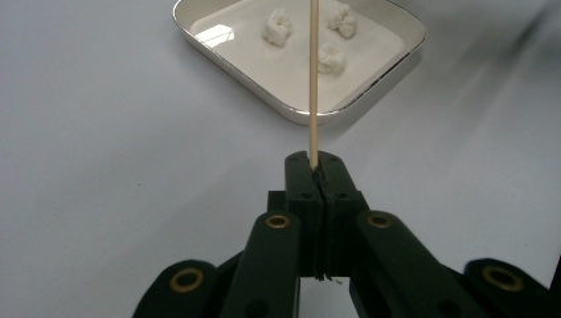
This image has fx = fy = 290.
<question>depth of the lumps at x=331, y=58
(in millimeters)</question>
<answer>I'd estimate 195 millimeters.</answer>
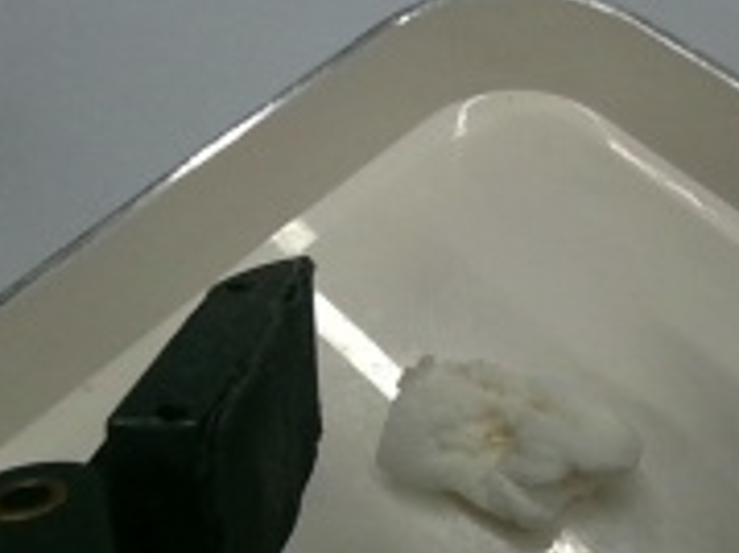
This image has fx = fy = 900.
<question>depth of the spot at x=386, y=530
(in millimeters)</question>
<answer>I'd estimate 121 millimeters.</answer>
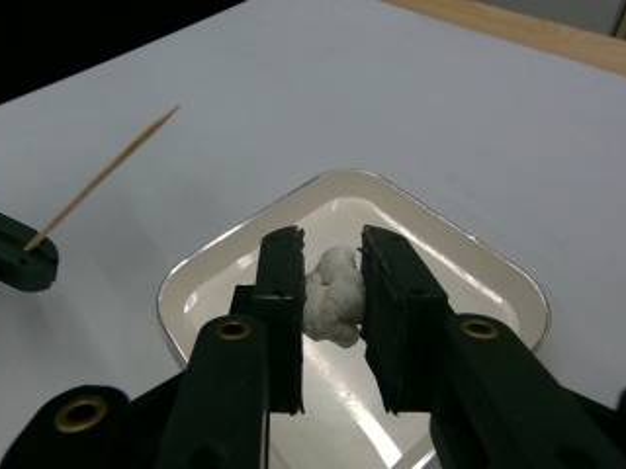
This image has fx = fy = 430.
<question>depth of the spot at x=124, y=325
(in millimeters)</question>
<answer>I'd estimate 231 millimeters.</answer>
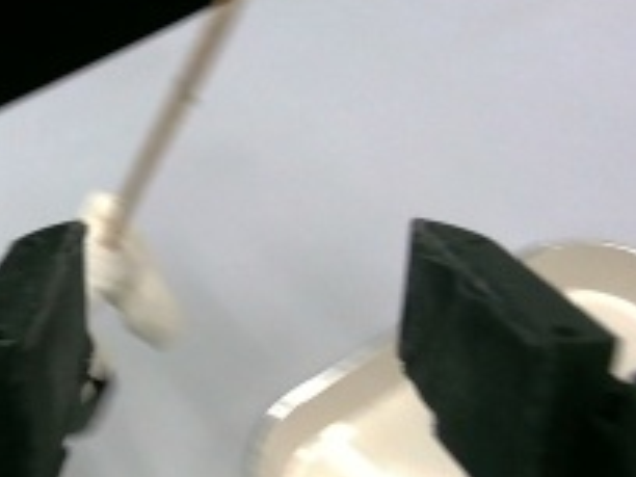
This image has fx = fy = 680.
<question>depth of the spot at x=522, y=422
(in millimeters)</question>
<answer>I'd estimate 78 millimeters.</answer>
